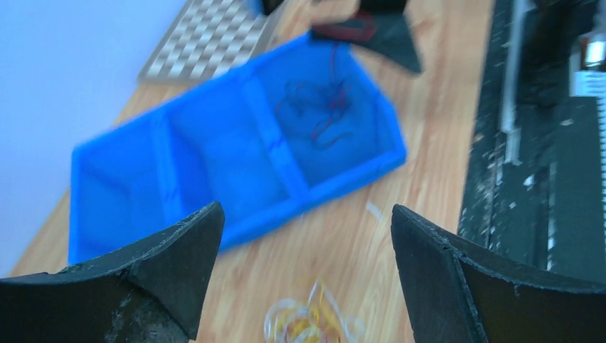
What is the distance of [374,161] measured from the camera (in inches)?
16.28

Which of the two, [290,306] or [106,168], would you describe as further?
[106,168]

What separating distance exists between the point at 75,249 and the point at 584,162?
0.678 meters

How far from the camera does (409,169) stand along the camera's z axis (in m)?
0.457

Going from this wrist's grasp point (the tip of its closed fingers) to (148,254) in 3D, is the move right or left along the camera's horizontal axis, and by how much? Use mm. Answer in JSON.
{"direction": "left", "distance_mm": 43}

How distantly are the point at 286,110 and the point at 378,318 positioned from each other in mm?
366

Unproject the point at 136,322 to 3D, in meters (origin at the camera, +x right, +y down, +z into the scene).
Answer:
(-0.042, 0.036, 0.074)

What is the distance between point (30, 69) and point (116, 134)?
0.206 m

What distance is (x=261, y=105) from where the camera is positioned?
43.4 cm

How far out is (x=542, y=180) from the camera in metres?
0.403

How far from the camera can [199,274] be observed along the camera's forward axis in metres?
0.117

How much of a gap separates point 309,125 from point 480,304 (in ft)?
1.564

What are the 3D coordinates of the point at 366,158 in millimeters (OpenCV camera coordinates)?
(90, -25, 478)

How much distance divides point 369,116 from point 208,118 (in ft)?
0.889

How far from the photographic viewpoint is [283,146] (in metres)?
0.393

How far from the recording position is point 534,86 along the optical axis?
0.462m

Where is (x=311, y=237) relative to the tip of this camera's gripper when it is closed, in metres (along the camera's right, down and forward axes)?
(0.006, 0.073, 0.295)

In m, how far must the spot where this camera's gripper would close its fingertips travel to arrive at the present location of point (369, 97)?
0.293

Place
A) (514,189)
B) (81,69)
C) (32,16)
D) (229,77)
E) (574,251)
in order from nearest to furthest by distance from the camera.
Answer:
(574,251), (514,189), (229,77), (32,16), (81,69)

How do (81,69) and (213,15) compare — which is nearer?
(81,69)

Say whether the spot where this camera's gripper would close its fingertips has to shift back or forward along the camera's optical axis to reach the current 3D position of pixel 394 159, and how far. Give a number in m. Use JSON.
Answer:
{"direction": "forward", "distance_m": 0.256}

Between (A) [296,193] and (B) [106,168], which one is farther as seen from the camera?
(B) [106,168]

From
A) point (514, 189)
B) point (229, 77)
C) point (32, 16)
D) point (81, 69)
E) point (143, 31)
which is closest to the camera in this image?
point (514, 189)

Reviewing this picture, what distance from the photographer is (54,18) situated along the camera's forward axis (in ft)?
1.761

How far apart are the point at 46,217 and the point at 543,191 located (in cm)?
82.8

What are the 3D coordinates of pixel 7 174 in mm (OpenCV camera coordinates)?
(-512, 0, 519)

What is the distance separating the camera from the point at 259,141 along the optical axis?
0.541m
